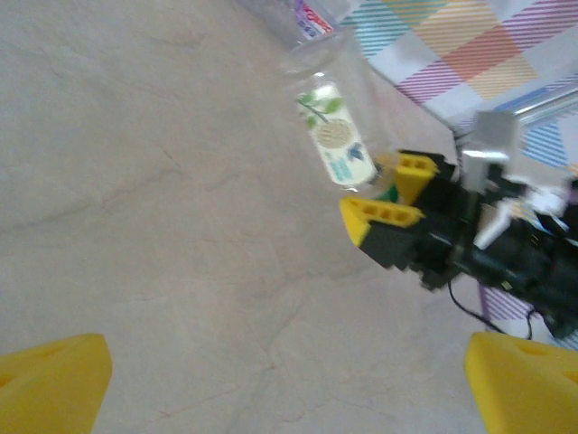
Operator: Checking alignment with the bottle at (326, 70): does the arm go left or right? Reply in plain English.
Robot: With respect to the fingers, the bottle at (326, 70) is located on the right.
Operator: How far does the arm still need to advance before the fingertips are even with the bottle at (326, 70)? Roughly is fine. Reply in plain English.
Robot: The bottle at (326, 70) lies ahead of the gripper tips, along the gripper axis, by 0.18 m.
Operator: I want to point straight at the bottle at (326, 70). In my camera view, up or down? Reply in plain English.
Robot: In the camera picture, the jaws need to travel toward the bottle at (326, 70) by going up.
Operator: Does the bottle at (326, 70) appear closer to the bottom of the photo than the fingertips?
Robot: No.
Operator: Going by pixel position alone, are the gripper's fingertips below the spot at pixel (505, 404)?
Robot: No.
